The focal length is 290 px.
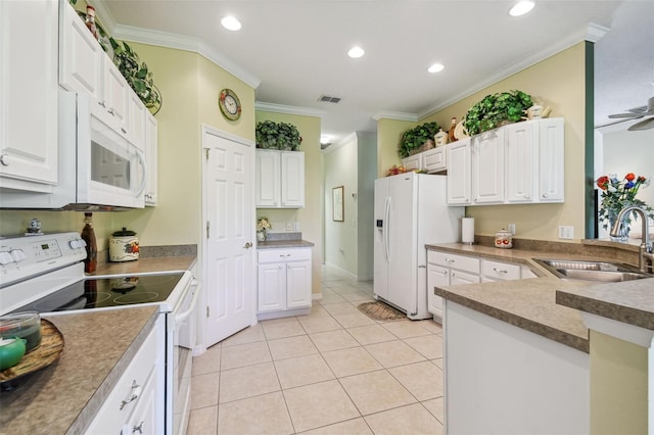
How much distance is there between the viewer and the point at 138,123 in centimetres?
202

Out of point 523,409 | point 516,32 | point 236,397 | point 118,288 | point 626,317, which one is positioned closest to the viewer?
point 626,317

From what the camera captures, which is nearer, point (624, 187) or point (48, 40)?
point (48, 40)

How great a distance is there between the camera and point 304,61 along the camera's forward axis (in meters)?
2.96

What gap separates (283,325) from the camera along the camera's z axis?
3.32 meters

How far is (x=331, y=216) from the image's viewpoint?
690 centimetres

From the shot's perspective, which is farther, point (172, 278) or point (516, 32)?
point (516, 32)

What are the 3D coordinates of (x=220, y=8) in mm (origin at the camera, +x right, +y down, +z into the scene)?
(-811, -1587, 2186)

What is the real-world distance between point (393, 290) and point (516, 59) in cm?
290

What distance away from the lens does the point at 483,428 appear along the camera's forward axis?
1.08 m

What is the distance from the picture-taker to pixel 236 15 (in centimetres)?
227

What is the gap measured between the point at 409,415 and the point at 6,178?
2.25m

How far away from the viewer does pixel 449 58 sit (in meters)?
2.91

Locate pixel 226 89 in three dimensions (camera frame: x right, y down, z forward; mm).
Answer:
(-1022, -1303, 2924)

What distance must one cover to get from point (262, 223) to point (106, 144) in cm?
256

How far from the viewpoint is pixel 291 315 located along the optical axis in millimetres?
3627

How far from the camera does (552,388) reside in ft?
2.84

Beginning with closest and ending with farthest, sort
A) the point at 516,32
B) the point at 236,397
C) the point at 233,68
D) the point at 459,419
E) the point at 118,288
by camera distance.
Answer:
the point at 459,419
the point at 118,288
the point at 236,397
the point at 516,32
the point at 233,68

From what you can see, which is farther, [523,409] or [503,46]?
[503,46]

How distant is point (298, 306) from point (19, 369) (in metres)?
3.07

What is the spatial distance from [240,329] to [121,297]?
1993mm

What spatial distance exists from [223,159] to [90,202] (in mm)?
1782

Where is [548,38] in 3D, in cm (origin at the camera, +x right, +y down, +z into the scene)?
(196, -159, 255)
